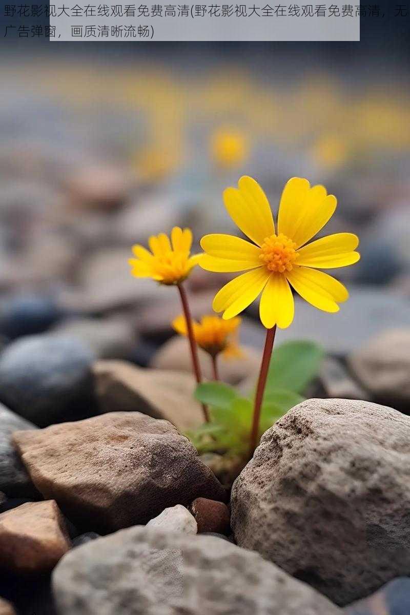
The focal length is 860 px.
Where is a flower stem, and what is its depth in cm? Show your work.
Pixel: (192, 342)
Endpoints: (180, 282), (207, 421)
Apparent size = sqrt((207 - 180)^2 + (421 - 282)^2) = 142 px
Real size: about 4.1 cm
Distance = focal length * real size / apparent size = 860 * 4.1 / 142 = 24.8 cm
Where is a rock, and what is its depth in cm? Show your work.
Pixel: (116, 469)
Endpoints: (21, 458), (217, 480)
Apparent size = sqrt((217 - 21)^2 + (480 - 458)^2) = 197 px
Real size: about 4.9 cm
Distance = focal length * real size / apparent size = 860 * 4.9 / 197 = 21.4 cm
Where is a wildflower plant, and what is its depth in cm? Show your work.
Pixel: (278, 260)
Endpoints: (251, 452), (290, 179)
Apparent size = sqrt((290 - 251)^2 + (452 - 179)^2) = 276 px
Real size: about 6.9 cm
Distance = focal length * real size / apparent size = 860 * 6.9 / 276 = 21.5 cm
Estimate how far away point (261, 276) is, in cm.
21.7
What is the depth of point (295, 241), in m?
0.222
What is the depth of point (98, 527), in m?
0.211
